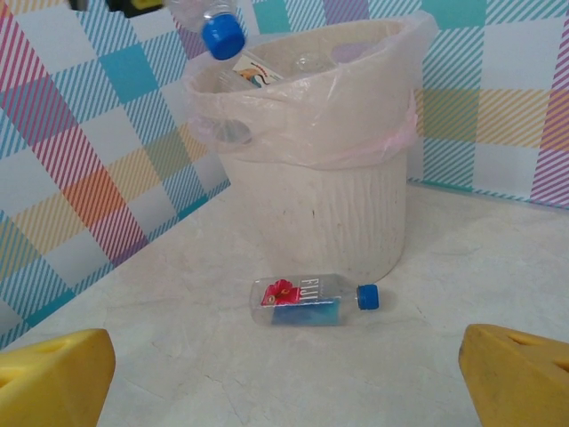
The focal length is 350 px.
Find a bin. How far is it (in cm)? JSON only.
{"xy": [311, 146], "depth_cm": 33.3}
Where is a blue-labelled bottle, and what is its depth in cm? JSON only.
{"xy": [323, 300], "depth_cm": 41.8}
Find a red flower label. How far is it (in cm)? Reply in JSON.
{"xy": [281, 293], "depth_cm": 44.0}
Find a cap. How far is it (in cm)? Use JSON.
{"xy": [222, 33], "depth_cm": 24.9}
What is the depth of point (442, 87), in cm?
55.8
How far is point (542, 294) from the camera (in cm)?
41.0
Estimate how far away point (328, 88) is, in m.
0.300
